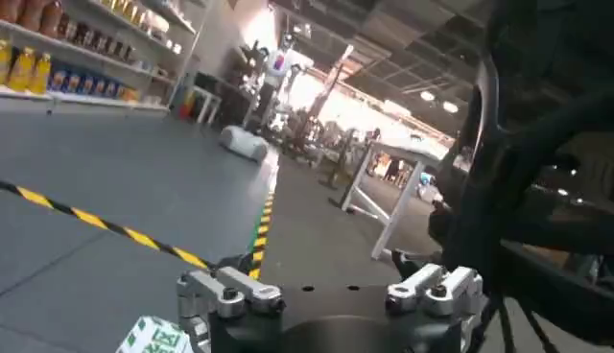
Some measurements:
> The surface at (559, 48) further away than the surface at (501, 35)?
Nope.
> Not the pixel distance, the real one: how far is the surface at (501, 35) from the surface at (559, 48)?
129 mm.
